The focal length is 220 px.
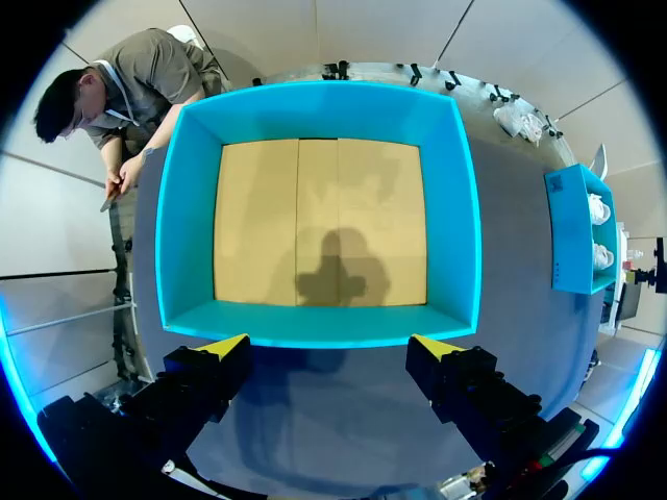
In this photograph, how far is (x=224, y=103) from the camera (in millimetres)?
218

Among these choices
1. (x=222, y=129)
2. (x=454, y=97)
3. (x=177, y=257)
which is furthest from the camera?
(x=454, y=97)

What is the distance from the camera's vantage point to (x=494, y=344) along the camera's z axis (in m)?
0.345

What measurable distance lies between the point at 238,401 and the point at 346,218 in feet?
1.337

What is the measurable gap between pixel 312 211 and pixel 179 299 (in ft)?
0.765

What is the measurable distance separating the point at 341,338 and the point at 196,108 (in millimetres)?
349

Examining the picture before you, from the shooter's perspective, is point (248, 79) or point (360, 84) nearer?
point (360, 84)

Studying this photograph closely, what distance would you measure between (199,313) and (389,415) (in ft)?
1.277

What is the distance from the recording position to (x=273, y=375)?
1.119ft

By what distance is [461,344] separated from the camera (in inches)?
13.56

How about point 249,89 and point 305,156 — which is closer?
point 249,89

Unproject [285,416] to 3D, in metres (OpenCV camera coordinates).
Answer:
(-0.091, 0.315, 0.341)

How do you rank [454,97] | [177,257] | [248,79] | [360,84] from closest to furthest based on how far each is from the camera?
[360,84] < [177,257] < [248,79] < [454,97]

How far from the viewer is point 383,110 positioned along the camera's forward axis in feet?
0.822

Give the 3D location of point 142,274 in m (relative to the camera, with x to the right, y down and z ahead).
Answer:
(-0.401, 0.041, 0.339)

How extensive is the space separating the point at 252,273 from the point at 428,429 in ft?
1.647

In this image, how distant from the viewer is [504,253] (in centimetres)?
34.6

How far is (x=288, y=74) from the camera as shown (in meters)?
1.080

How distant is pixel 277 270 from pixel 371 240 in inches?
6.02

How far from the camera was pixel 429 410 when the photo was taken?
344 mm

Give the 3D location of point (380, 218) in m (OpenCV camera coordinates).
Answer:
(0.078, -0.058, 0.338)

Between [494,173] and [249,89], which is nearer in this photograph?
[249,89]

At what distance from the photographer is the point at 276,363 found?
1.119ft
